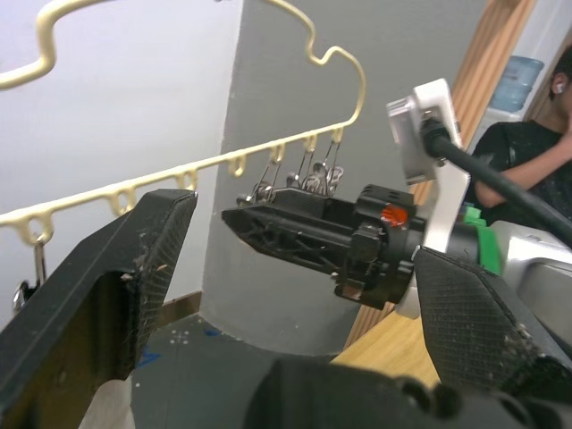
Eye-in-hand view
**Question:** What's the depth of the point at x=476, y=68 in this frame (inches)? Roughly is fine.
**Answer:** 22 inches

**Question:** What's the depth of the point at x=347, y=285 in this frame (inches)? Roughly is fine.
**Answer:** 6 inches

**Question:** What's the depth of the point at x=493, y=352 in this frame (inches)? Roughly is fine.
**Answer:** 3 inches

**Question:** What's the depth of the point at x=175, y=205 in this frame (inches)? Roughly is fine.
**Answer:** 3 inches

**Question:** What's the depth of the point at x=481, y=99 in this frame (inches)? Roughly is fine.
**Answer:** 20 inches

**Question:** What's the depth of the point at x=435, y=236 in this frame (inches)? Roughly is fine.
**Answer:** 6 inches

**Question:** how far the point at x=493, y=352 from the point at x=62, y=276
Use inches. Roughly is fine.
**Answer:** 3 inches

